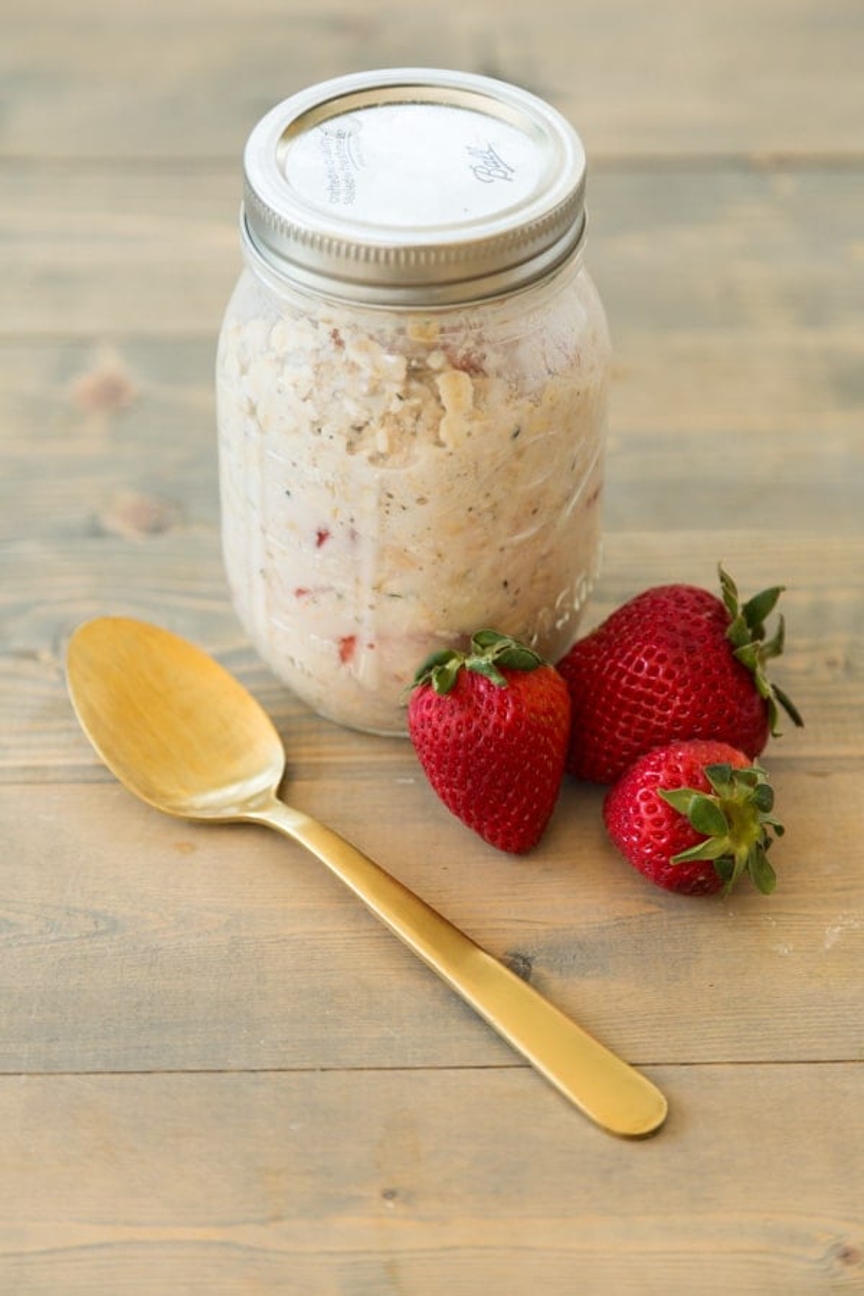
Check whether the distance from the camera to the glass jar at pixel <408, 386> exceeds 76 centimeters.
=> No.
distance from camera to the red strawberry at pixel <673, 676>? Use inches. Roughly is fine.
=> It's 21 inches away.
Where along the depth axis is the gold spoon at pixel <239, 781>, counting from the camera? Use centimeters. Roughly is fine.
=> The camera is 55 centimeters from the gold spoon at pixel <239, 781>.
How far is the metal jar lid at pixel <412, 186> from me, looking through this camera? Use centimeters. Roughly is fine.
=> 51 centimeters.
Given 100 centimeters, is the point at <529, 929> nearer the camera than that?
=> Yes.
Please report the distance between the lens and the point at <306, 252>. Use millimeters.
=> It's 499 millimeters away.
